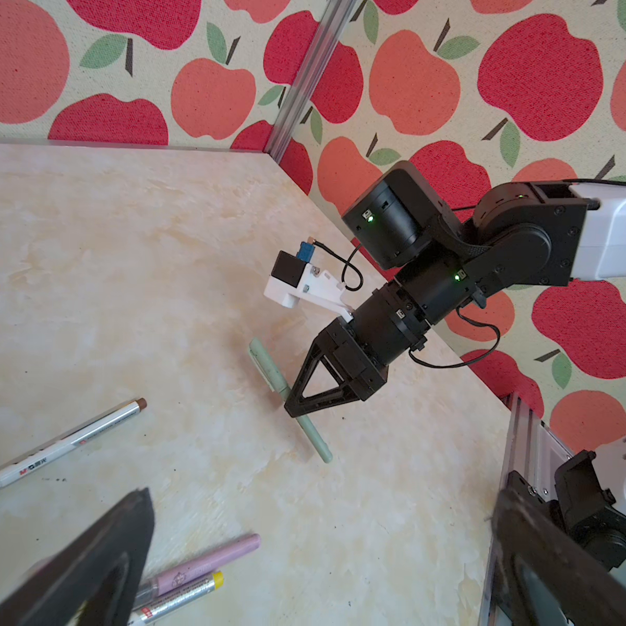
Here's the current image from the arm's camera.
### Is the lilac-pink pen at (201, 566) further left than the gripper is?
yes

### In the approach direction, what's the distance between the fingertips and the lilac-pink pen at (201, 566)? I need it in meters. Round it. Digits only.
0.09

